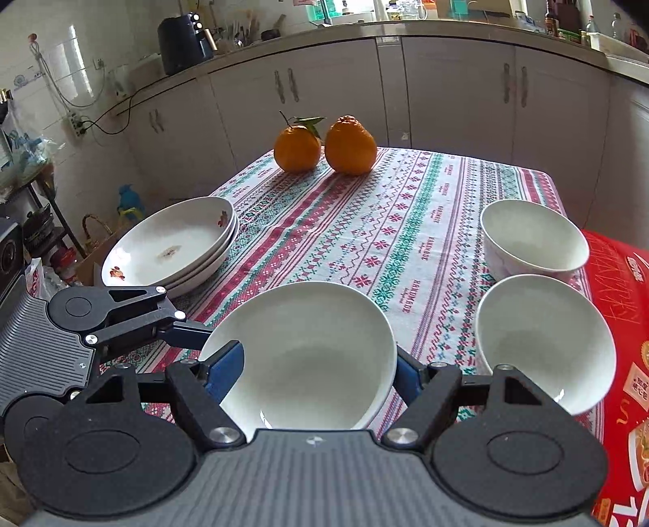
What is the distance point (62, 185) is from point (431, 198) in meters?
1.830

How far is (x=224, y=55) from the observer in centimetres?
95.0

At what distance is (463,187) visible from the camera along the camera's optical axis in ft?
1.239

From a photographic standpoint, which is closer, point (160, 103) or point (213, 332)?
point (213, 332)

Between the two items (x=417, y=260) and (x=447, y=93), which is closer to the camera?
(x=417, y=260)

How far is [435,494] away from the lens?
39 millimetres

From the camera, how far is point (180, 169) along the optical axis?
1534 mm

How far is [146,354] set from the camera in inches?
10.02

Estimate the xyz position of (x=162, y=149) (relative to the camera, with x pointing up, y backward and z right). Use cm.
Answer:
(74.1, -147.6, -87.2)

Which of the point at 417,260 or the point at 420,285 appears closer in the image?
the point at 420,285

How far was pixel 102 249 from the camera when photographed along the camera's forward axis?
0.951m

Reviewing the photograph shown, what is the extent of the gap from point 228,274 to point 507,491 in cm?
31.7

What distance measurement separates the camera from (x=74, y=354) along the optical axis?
0.379ft

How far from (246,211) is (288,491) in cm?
41.3

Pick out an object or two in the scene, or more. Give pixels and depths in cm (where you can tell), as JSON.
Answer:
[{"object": "plain white bowl", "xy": [308, 348], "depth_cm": 16.9}, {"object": "red box", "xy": [620, 365]}, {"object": "patterned tablecloth", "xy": [389, 226], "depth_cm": 33.7}]

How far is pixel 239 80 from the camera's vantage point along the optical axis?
103.6 cm

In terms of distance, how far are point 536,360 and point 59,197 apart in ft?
6.469

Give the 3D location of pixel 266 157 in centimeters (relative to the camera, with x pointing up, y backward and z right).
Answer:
(24.7, -58.1, -9.7)
